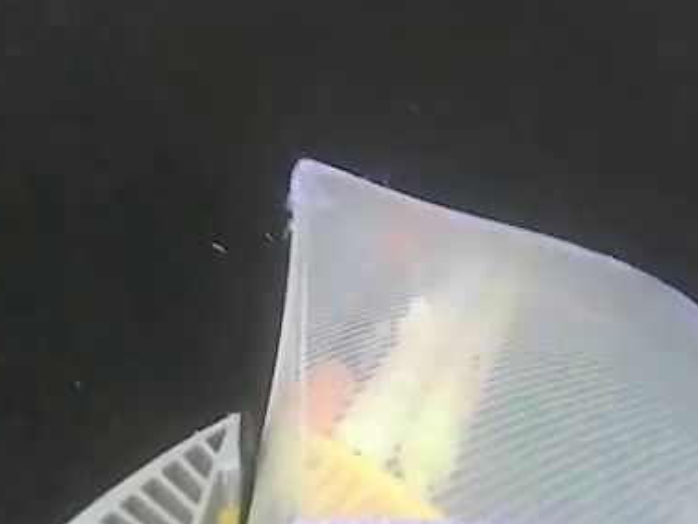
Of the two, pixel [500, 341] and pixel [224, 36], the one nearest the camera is pixel [500, 341].
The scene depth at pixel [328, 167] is 275 millimeters.
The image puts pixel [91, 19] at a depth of 264 millimeters.
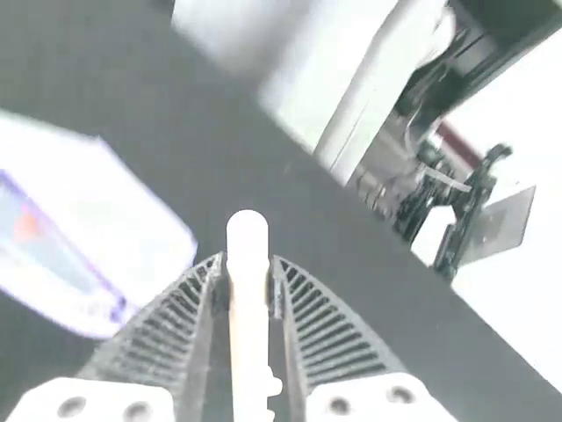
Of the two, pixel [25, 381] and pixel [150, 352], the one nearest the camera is pixel [150, 352].
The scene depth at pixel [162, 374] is 83 millimeters.
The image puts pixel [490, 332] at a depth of 428 millimeters.
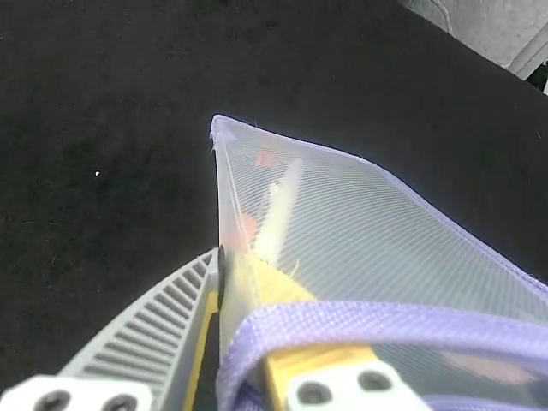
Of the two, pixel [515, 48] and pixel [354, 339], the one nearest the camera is pixel [354, 339].
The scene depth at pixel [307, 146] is 284 millimeters.
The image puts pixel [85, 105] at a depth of 264 millimeters.
